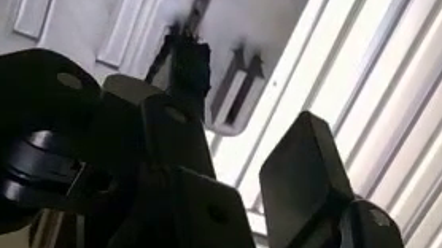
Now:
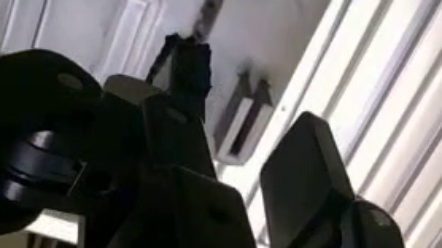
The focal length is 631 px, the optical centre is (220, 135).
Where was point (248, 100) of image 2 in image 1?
[242, 74]
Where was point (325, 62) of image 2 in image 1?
[313, 39]
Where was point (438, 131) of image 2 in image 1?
[419, 104]
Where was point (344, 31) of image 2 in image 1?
[330, 9]
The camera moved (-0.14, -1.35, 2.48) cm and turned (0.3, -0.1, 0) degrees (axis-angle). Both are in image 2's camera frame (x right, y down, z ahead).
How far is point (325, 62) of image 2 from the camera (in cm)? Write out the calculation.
In image 1: (313, 39)
Lens distortion: small
Corrected for the turn = (313, 39) rotated by (-0.3, 0.1, 0) degrees = (314, 42)
Shift in y = 42 - 62 = -20 px
Pixels from centre = 42 - 135 = -93 px
Depth = (focal length · move down - pixels from centre · move ahead) / shift = (631 · (-1.35) - (-93) · 2.48) / (-20) = (-851.85 - (-230.64)) / (-20) = -621.21 / (-20) = 31.1 cm
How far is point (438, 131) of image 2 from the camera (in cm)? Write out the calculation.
In image 1: (419, 104)
Lens distortion: small
Corrected for the turn = (419, 104) rotated by (-0.3, 0.1, 0) degrees = (420, 107)
Shift in y = 107 - 131 = -24 px
Pixels from centre = 107 - 135 = -28 px
Depth = (focal length · move down - pixels from centre · move ahead) / shift = (631 · (-1.35) - (-28) · 2.48) / (-24) = (-851.85 - (-69.44)) / (-24) = -782.41 / (-24) = 32.6 cm
